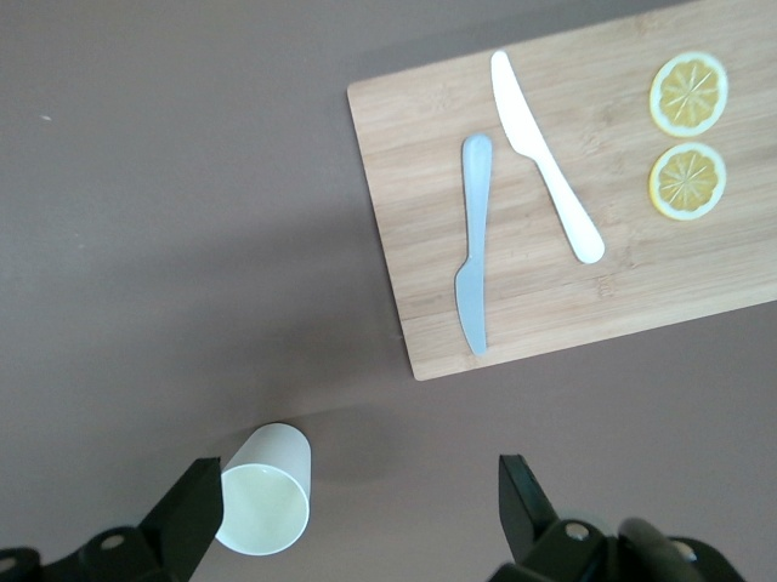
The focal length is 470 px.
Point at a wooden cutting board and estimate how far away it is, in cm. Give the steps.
Pixel: (572, 303)
Endpoints: (558, 34), (627, 333)
Span in the image = √((627 − 558)² + (333 − 34)²) = 307 px
Actual span ≈ 24.3 cm
Depth = focal length × actual span ÷ span in the image = 470 × 24.3 ÷ 307 = 37.2 cm
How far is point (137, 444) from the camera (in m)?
0.414
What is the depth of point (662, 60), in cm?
35.1
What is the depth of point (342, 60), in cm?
35.2
